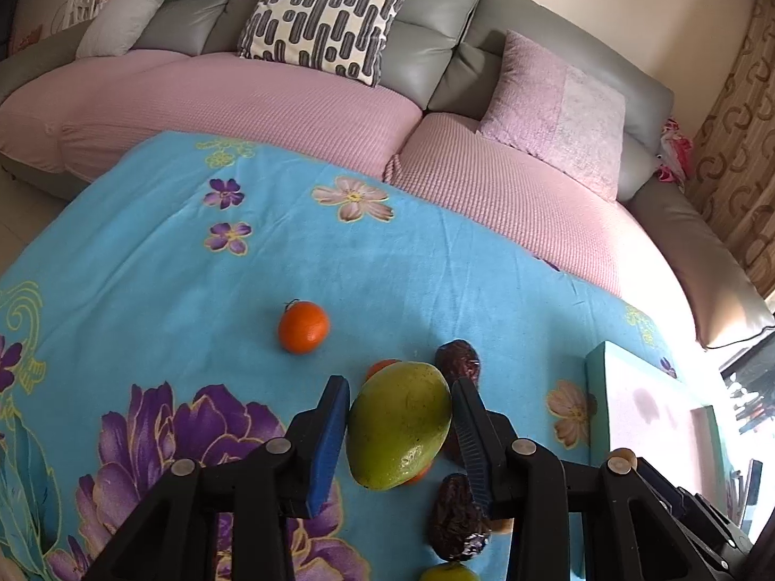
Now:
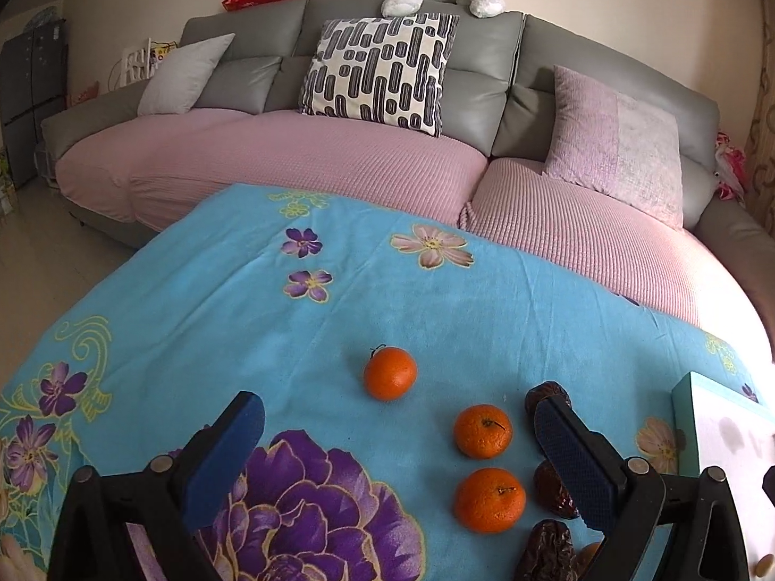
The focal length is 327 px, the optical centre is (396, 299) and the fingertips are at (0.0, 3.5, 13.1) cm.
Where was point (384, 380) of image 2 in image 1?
[297, 334]
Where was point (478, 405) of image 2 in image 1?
[388, 360]
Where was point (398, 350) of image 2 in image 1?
[311, 305]
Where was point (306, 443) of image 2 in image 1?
[226, 397]
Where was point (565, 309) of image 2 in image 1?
[483, 268]
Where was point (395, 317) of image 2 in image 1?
[311, 270]
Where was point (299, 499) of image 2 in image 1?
[223, 453]
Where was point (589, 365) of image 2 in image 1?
[503, 326]
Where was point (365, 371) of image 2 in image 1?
[280, 325]
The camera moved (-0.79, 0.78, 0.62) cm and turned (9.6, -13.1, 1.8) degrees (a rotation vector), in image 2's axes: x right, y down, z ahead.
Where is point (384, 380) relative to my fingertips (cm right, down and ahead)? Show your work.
Same point in image 1: (297, 334)
Lens distortion: small
With the camera's turn undone = (297, 334) rotated by (-9.6, 13.1, -1.8) degrees = (375, 390)
Shift in y = 390 − 380 = 10 px
Pixels from centre = 390 − 299 = 91 px
Depth = (focal length × move down − pixels from centre × move ahead) / shift = (327 × 0.78 − 91 × 0.62) / 10 = (255.06 − 56.42) / 10 = 198.64 / 10 = 19.9 cm
Right of the camera ≈ -0.8 cm
Down from the camera ≈ 5.1 cm
From the fingertips = (right, down, depth) − fingertips = (-0.8, 5.1, 19.9) − (0.0, 3.5, 13.1) = (-0.8, 1.6, 6.8) cm
Between the fingers? no
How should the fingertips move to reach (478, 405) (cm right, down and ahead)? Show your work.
Same point in image 1: (388, 360)
Lens distortion: too large to triangulate
Estimated depth ≈ 19.4 cm
Right of the camera ≈ 5.1 cm
Down from the camera ≈ 6.7 cm
From the fingertips = (right, down, depth) − fingertips = (5.1, 6.7, 19.4) − (0.0, 3.5, 13.1) = (5.1, 3.2, 6.3) cm
Between the fingers? no
